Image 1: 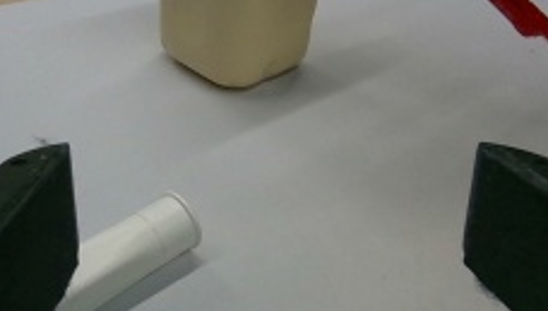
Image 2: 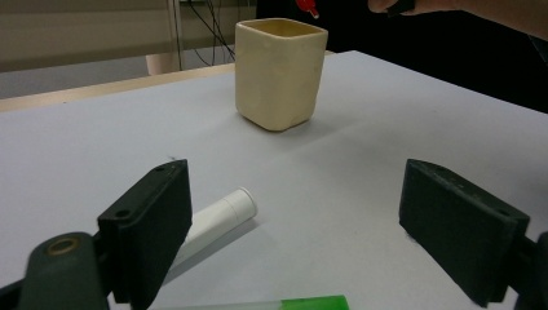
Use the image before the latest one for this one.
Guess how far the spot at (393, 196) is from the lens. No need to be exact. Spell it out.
Two hundred seventy-seven millimetres.
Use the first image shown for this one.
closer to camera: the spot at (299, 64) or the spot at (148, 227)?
The spot at (148, 227).
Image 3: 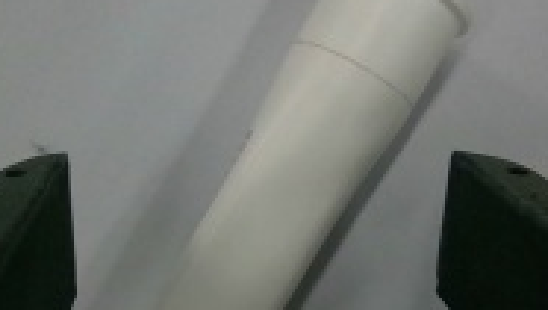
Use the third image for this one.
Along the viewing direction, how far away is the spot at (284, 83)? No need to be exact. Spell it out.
One hundred eleven millimetres.
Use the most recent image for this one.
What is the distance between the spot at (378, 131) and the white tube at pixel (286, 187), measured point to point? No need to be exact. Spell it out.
Nineteen millimetres.
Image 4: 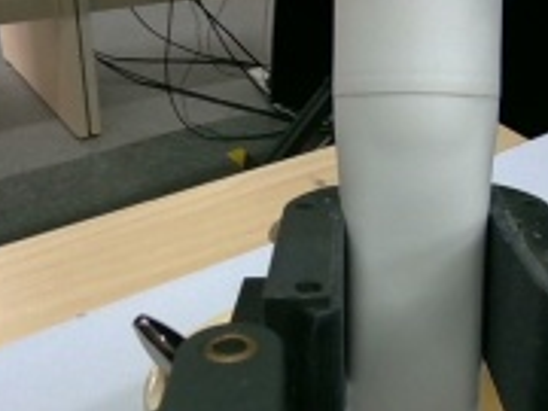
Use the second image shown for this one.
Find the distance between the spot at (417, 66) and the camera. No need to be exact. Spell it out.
One thousand fifty-two millimetres.
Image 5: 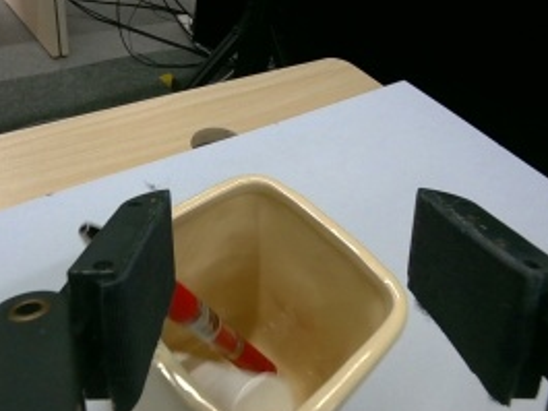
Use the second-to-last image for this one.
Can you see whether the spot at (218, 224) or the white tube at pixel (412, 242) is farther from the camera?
The spot at (218, 224).
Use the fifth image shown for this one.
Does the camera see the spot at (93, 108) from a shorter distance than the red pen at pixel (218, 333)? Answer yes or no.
No.
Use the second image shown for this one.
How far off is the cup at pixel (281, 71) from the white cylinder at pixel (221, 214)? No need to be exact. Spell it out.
One hundred fifty-nine millimetres.
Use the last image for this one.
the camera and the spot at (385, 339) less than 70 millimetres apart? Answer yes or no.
No.
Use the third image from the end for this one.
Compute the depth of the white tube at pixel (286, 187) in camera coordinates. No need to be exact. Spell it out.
One hundred nine millimetres.
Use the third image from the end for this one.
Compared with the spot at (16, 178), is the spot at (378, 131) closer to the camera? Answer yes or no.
No.
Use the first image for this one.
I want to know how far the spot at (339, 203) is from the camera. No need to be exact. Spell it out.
Two hundred sixty-seven millimetres.
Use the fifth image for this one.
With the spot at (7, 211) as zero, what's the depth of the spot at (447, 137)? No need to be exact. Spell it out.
One hundred seventy-three millimetres.
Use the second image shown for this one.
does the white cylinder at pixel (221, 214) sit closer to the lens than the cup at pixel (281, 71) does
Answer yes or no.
Yes.
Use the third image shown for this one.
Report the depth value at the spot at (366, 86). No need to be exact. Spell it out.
One hundred ten millimetres.
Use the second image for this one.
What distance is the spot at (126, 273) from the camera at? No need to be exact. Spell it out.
Sixty-three millimetres.
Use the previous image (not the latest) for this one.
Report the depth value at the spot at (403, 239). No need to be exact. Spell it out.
Eighty millimetres.
